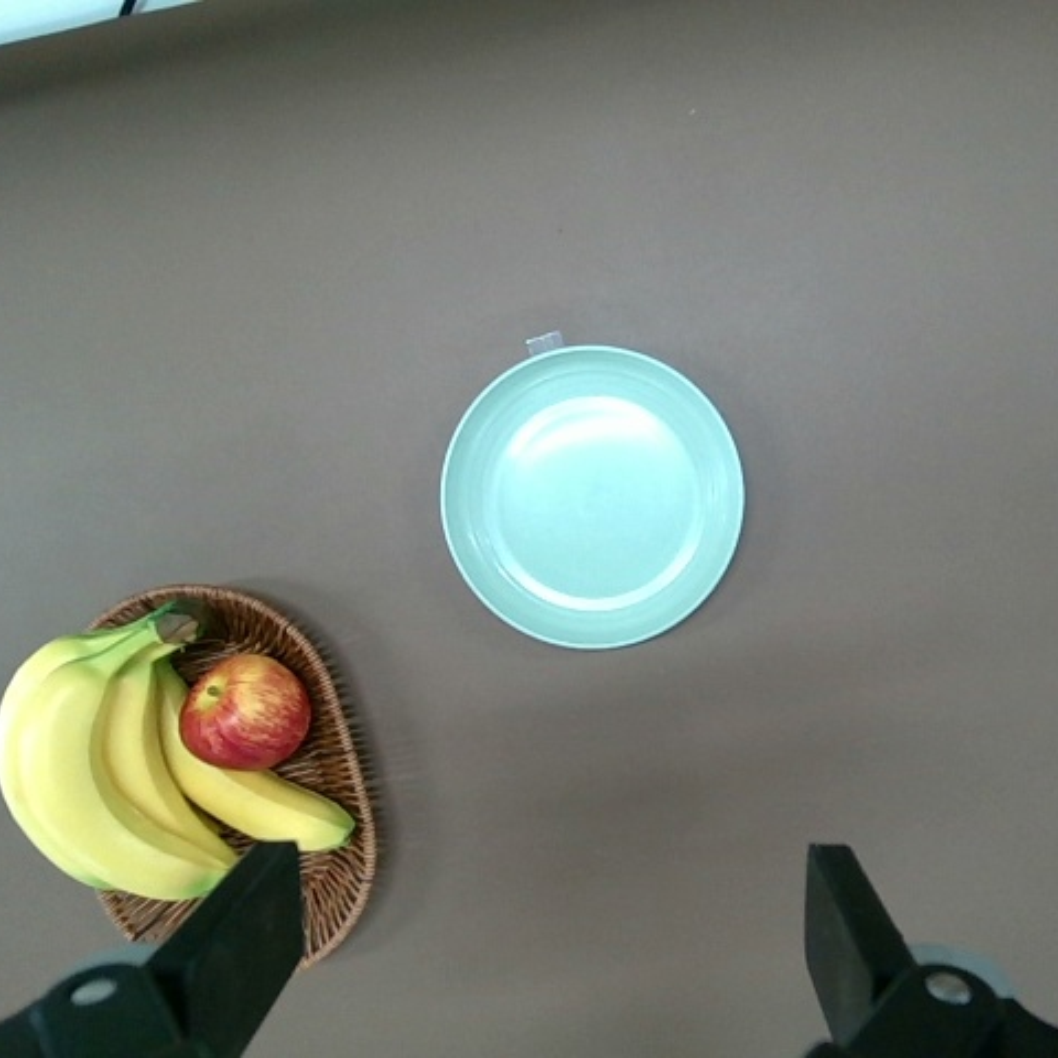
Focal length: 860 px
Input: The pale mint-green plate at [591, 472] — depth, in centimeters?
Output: 57 centimeters
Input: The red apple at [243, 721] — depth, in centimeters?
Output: 53 centimeters
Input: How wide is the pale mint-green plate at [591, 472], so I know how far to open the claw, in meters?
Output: 0.20 meters
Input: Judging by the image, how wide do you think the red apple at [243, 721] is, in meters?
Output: 0.08 meters
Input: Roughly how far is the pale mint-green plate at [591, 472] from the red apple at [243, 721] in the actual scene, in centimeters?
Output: 27 centimeters
